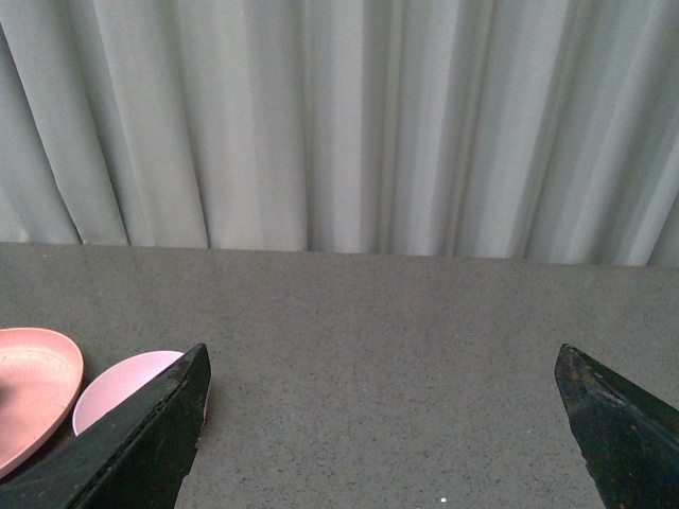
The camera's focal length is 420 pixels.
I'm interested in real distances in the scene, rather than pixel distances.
distance the spot at pixel (x=248, y=296) and the spot at pixel (x=38, y=480)
No need to be exact. Write numbers in words.
=> fifty-eight centimetres
Does the gap between the lens and the spot at pixel (x=38, y=480) exceed 9 centimetres?
=> no
Which is the far one, the spot at pixel (x=335, y=453) or the spot at pixel (x=317, y=225)?
=> the spot at pixel (x=317, y=225)
